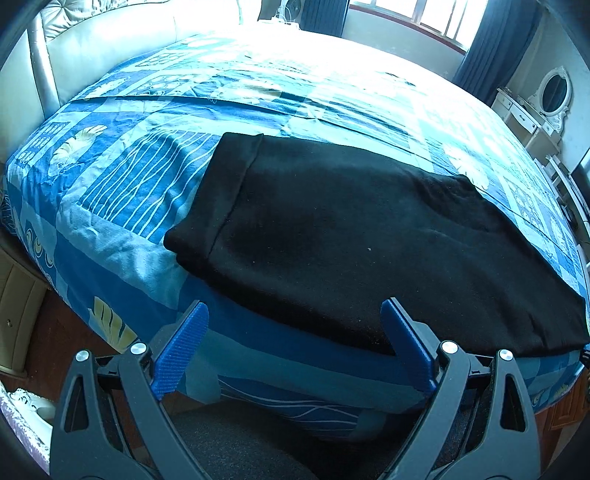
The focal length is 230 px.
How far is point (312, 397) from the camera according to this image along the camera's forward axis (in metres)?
0.162

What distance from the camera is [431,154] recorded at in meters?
0.302

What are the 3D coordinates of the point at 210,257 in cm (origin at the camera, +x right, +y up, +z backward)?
(-5.4, -1.2, -13.8)

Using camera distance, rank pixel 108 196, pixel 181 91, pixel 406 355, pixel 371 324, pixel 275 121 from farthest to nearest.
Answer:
pixel 181 91, pixel 275 121, pixel 108 196, pixel 371 324, pixel 406 355

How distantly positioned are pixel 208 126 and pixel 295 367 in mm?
288

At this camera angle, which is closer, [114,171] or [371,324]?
[371,324]

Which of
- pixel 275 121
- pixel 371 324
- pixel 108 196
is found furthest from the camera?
pixel 275 121

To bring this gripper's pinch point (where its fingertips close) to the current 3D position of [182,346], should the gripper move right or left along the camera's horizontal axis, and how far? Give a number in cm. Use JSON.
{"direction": "left", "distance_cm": 4.7}

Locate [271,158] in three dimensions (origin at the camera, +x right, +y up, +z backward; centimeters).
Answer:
(-2.1, 7.3, -19.7)

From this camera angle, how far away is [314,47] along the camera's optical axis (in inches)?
25.27

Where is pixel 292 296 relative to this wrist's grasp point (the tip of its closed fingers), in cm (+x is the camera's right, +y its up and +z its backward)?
(-0.1, 0.0, -0.4)

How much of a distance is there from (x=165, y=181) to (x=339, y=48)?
966 mm

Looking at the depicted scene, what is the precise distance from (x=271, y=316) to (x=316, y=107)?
31.8 cm

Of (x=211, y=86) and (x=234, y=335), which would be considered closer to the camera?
(x=234, y=335)

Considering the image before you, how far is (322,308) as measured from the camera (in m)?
0.132

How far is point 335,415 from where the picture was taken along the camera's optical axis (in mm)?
165

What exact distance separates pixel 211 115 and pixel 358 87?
341mm

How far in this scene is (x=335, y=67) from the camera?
19.46 inches

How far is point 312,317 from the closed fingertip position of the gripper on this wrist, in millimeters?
17

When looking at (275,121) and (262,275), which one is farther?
(275,121)

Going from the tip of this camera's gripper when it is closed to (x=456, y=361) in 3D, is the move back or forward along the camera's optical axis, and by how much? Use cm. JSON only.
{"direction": "back", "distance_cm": 7.5}

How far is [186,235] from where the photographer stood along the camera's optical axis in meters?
0.143

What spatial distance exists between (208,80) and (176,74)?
0.136 meters

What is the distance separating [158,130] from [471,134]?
27.92 inches

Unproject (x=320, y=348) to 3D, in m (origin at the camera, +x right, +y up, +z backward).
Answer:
(0.018, -0.074, -0.139)

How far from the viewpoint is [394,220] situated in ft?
0.580

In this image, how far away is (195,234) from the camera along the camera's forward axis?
0.476ft
